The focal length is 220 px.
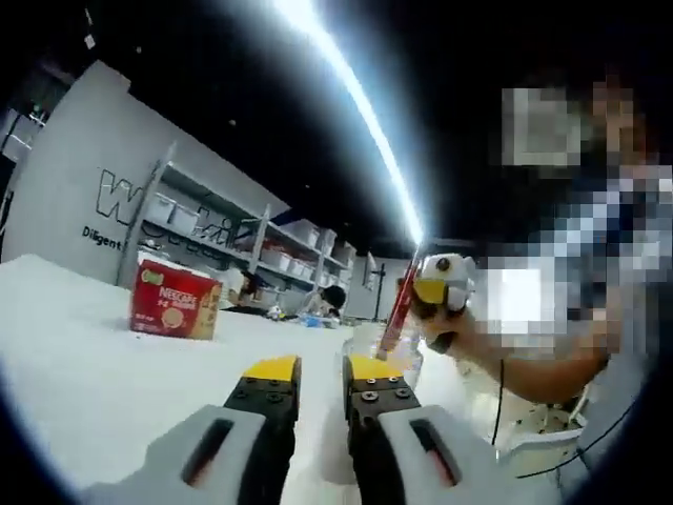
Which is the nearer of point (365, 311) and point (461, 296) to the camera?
point (461, 296)

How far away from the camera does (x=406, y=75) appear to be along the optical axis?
4.152 feet

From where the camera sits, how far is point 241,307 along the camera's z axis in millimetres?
2030

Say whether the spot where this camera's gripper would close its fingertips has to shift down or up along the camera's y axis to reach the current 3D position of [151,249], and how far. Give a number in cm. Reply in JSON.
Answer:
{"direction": "up", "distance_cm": 9.7}

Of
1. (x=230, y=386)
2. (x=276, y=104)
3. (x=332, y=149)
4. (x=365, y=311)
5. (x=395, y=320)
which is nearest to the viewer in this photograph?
(x=395, y=320)

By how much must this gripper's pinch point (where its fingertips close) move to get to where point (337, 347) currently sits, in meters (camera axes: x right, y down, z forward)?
(0.036, 0.338, 0.750)

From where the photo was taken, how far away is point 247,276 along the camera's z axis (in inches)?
88.09

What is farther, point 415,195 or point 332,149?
point 415,195

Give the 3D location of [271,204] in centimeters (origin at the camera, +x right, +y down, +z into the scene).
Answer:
(-99.3, -87.4, 370.8)

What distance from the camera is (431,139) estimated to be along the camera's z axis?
1896 millimetres

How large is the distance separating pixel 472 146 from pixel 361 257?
13.803 ft

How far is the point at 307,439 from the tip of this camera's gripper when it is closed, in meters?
0.19

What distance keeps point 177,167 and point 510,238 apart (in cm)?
526.7

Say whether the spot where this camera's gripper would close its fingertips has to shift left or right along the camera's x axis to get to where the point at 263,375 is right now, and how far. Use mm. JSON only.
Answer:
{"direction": "left", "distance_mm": 26}

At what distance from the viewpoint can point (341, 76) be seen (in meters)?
1.28

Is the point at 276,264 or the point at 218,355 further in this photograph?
the point at 276,264

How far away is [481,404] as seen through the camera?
0.30m

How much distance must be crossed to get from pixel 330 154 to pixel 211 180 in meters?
1.64

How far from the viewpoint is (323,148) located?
2485 mm

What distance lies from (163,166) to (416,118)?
2.41 metres

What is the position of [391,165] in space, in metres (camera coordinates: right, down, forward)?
(0.704, -1.002, 2.284)

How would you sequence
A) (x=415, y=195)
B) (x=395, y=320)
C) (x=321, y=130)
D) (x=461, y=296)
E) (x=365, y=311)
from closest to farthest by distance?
(x=395, y=320) → (x=461, y=296) → (x=321, y=130) → (x=415, y=195) → (x=365, y=311)

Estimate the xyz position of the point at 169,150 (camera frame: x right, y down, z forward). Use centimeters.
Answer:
(-149.1, -97.4, 151.0)

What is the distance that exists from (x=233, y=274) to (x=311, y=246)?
176.5 centimetres

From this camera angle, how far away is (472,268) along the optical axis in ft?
0.96

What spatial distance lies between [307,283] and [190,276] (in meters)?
3.38

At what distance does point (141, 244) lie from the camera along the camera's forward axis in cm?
148.7
